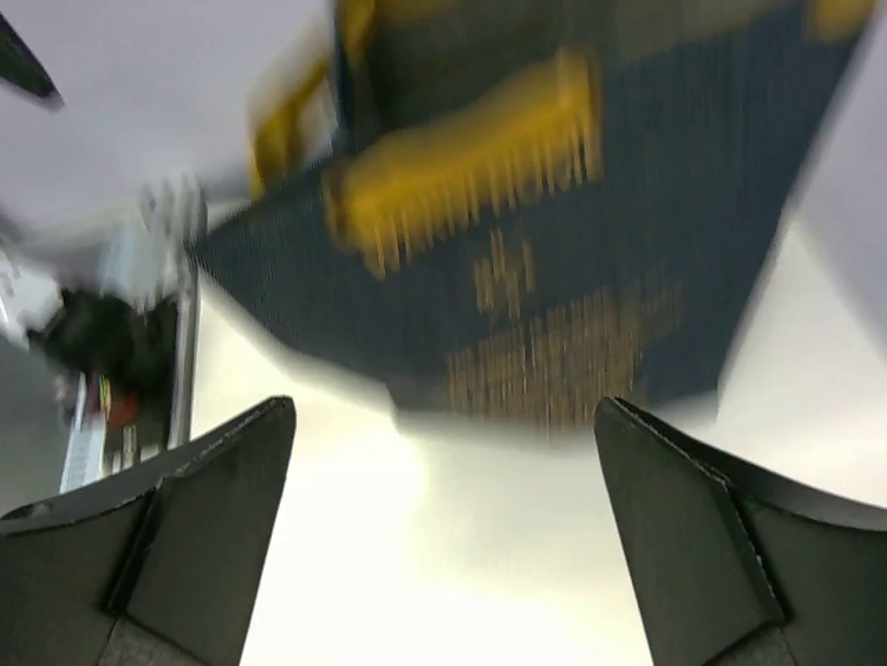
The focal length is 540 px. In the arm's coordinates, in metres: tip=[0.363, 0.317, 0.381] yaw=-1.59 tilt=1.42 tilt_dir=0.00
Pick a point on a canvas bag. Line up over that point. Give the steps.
Canvas bag: pixel (555, 278)
Going straight down, the gripper lands at: (498, 582)
Gap right in the image: about 0.049 m
Gap up in the image: about 0.137 m
Image right, in the arm's axes = (cos(yaw), sin(yaw)) = (cos(-1.59), sin(-1.59)) = (-0.019, -1.000)
Image up, in the arm's axes = (-sin(yaw), cos(yaw)) = (1.000, -0.019)
Move = gap right * image right + gap up * image up = 0.049 * (-0.019, -1.000) + 0.137 * (1.000, -0.019) = (0.136, -0.052) m
Target = tip + move = (0.363, 0.317) + (0.136, -0.052) = (0.499, 0.265) m
Distance to move = sqrt(0.136^2 + (-0.052)^2) = 0.146 m
Lined up already (within 0.02 m)? 0.146 >= 0.02, so no
